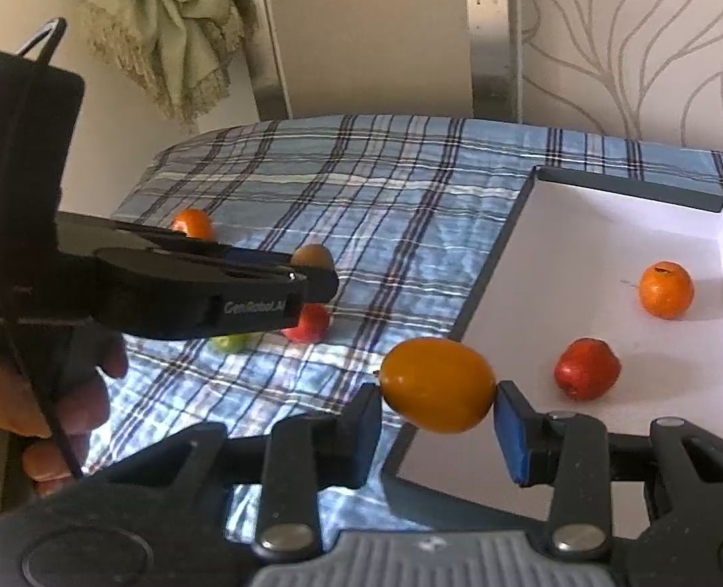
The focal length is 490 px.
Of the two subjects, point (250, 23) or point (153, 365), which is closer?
point (153, 365)

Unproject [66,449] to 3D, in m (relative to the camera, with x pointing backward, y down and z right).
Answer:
(-0.147, 0.055, -0.106)

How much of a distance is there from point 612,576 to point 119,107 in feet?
2.603

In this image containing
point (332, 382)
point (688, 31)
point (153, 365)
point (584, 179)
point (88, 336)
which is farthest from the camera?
point (688, 31)

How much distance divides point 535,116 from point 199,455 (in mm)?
655

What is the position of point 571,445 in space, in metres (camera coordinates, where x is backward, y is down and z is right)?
(-0.079, 0.027, 0.036)

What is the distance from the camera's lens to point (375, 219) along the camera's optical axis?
0.433 m

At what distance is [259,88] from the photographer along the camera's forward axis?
0.694m

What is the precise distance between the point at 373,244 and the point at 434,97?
309mm

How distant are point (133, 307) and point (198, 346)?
0.715ft

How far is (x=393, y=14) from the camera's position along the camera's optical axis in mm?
556

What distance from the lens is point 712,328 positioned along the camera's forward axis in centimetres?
26.6

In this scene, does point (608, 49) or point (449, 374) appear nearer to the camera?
point (449, 374)

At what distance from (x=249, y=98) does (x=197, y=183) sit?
0.738 feet

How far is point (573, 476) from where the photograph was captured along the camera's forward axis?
0.227 ft

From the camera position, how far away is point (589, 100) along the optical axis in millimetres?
569

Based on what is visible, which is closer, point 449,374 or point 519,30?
point 449,374

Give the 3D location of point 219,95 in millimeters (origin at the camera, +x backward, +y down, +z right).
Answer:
(-650, -276, -209)

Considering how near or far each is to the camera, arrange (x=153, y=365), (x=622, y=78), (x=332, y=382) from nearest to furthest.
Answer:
(x=332, y=382)
(x=153, y=365)
(x=622, y=78)

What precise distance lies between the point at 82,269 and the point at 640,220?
15.15 inches

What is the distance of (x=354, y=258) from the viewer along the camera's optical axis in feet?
1.286

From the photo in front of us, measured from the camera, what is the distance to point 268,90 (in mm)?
691

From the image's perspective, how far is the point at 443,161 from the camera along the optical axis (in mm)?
490
